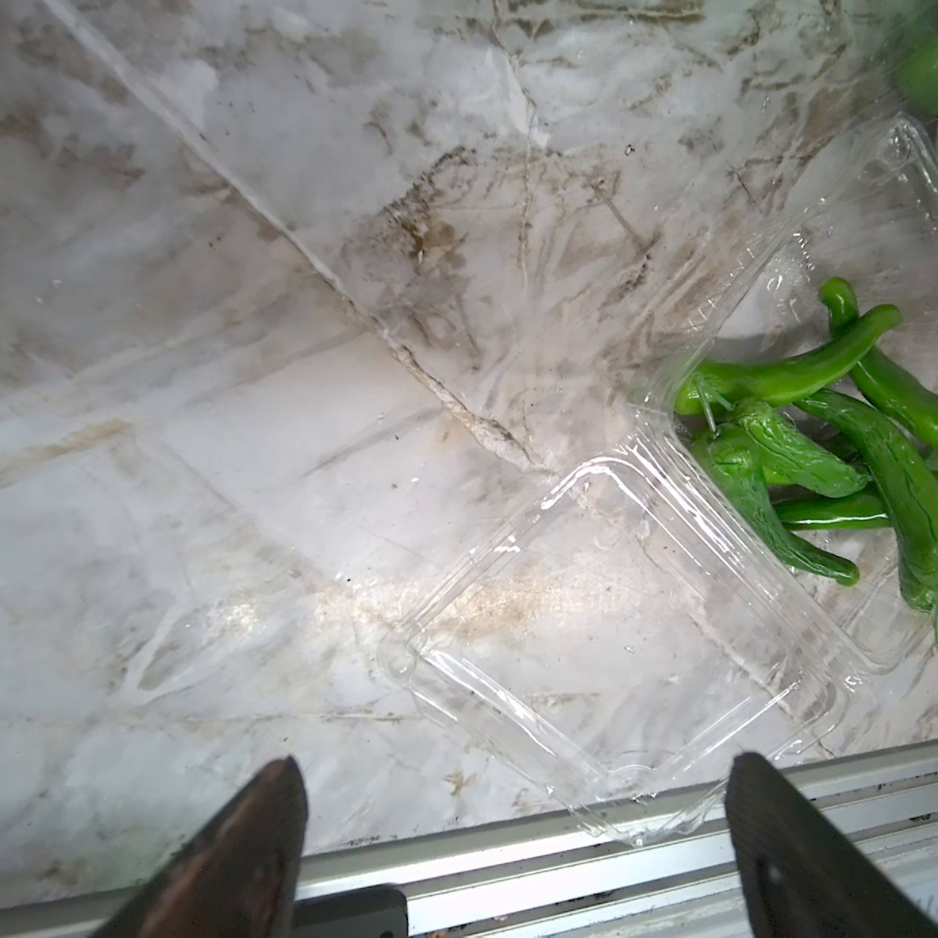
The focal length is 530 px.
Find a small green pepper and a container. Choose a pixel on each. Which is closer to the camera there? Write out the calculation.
Small green pepper: pixel (795, 377), depth ≈ 22.5 cm
Container: pixel (620, 642), depth ≈ 25.7 cm
Depths: 22.5 < 25.7
Answer: small green pepper
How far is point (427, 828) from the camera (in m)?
0.25
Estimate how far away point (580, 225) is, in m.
0.21
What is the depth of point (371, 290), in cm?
19.7
